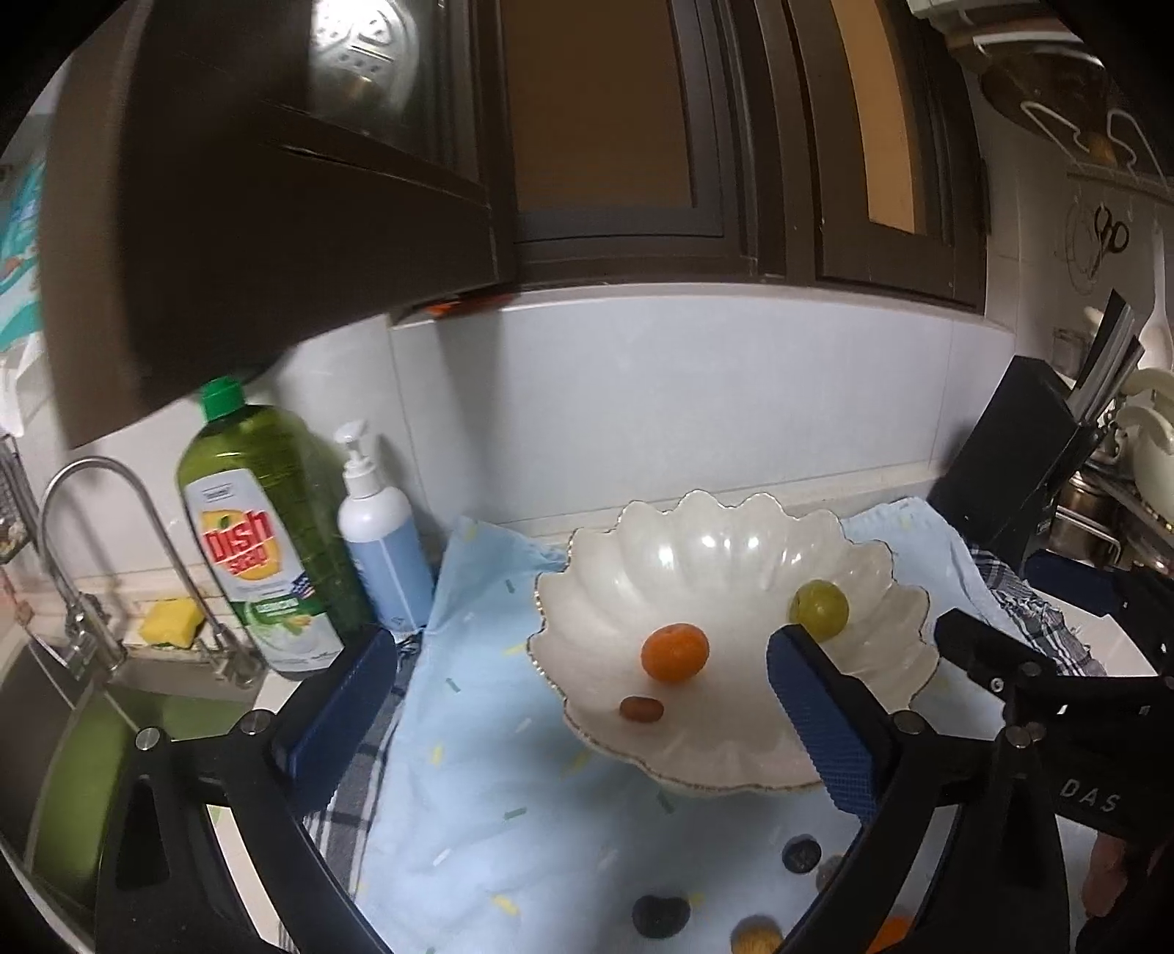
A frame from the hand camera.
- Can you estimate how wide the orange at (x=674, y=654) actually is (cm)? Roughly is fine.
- 5 centimeters.
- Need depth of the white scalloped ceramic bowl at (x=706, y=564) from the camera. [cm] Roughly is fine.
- 39 centimeters.
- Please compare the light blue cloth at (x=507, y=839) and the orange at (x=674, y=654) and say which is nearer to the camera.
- The light blue cloth.
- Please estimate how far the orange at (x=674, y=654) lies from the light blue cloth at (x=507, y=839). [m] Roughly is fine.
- 0.16 meters.
